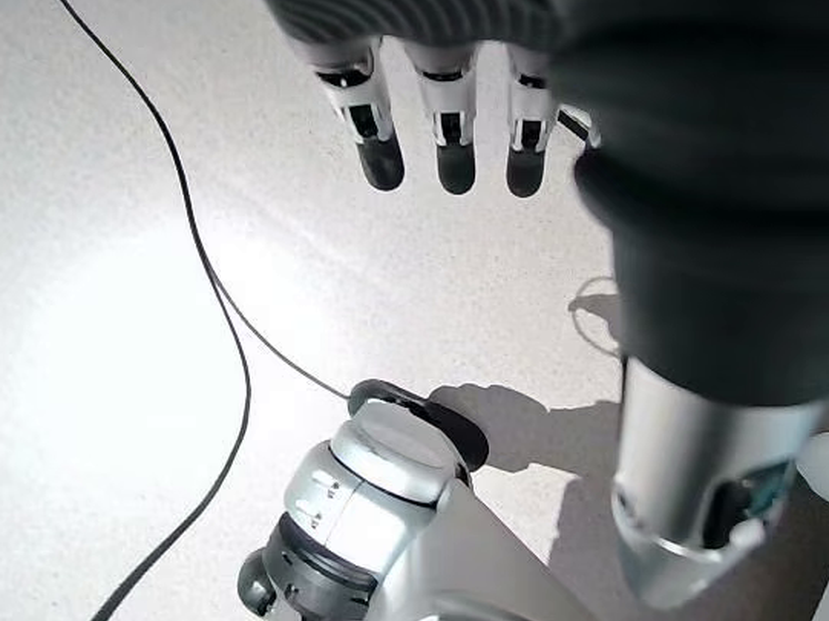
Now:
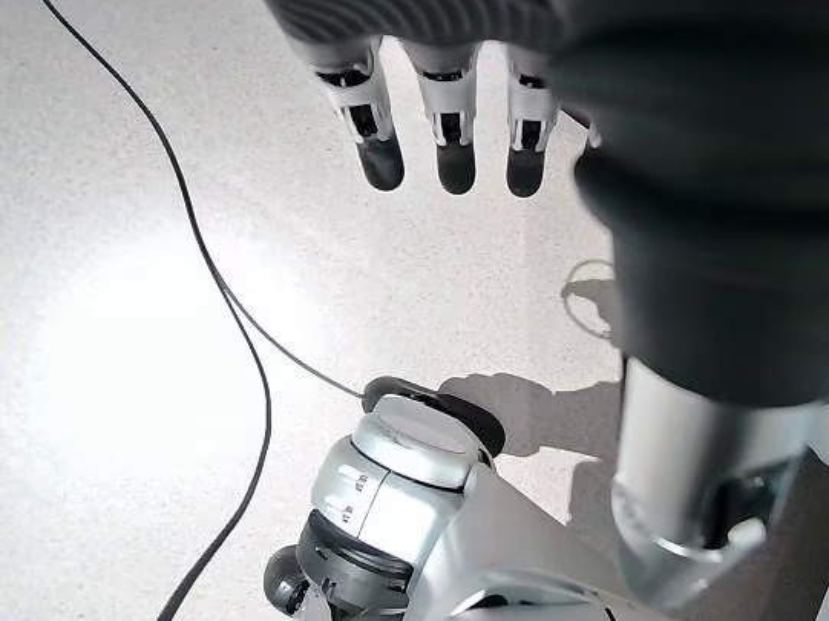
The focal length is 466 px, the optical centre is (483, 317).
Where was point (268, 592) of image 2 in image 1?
[241, 592]
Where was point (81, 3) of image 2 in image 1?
[97, 2]
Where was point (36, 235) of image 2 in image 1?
[36, 224]
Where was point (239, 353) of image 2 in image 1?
[224, 350]
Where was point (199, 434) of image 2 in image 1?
[183, 429]
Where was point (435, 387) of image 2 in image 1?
[423, 394]
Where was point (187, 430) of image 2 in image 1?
[172, 424]
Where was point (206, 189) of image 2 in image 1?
[206, 187]
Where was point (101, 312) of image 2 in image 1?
[95, 303]
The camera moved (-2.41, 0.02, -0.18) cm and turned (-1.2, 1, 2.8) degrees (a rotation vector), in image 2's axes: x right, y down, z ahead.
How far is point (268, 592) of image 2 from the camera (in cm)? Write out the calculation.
In image 1: (241, 592)
Lens distortion: small
With the camera's turn undone = (241, 592) rotated by (1.2, -1, -2.8) degrees = (247, 593)
Parallax in x = 247 − 268 = -21 px
Pixels from centre = 247 − 483 = -236 px
Depth = (focal length × move right − pixels from centre × move ahead) ÷ parallax = (466 × (-2.41) − (-236) × (-0.18)) ÷ (-21) = (-1123.06 − 42.48) ÷ (-21) = -1165.54 ÷ (-21) = 55.5 cm
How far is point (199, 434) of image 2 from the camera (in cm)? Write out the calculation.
In image 1: (183, 429)
Lens distortion: small
With the camera's turn undone = (183, 429) rotated by (1.2, -1, -2.8) degrees = (179, 435)
Parallax in x = 179 − 199 = -20 px
Pixels from centre = 179 − 483 = -304 px
Depth = (focal length × move right − pixels from centre × move ahead) ÷ parallax = (466 × (-2.41) − (-304) × (-0.18)) ÷ (-20) = (-1123.06 − 54.72) ÷ (-20) = -1177.78 ÷ (-20) = 58.9 cm
